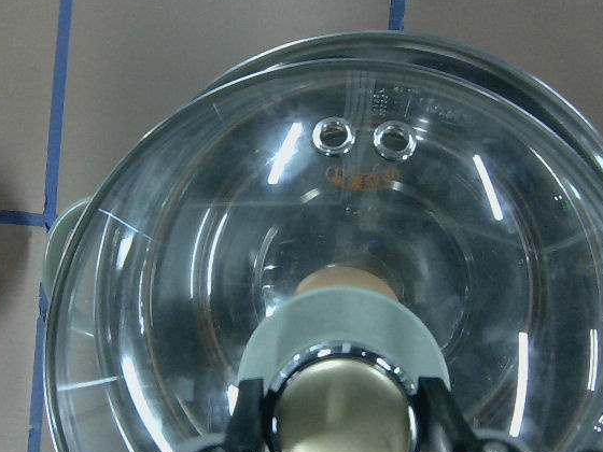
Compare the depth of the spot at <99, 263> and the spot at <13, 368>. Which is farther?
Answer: spot at <13, 368>
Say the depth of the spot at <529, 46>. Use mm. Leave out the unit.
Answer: 330
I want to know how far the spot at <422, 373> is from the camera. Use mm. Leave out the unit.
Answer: 161
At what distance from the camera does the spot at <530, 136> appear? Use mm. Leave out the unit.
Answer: 196
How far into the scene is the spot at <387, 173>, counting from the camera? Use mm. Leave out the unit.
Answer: 243
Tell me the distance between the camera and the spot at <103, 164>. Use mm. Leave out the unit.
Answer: 367
